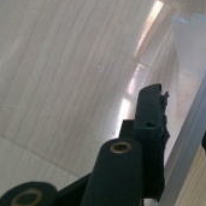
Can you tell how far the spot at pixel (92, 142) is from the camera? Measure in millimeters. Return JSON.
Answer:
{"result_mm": 183}
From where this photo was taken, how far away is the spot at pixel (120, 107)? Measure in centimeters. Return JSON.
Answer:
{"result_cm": 17.9}
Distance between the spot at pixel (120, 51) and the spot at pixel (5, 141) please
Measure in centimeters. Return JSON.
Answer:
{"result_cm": 10.4}
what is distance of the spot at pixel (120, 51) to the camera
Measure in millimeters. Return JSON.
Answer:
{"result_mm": 182}
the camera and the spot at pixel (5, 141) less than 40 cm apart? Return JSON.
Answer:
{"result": true}
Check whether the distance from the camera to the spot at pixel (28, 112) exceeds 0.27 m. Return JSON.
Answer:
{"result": false}
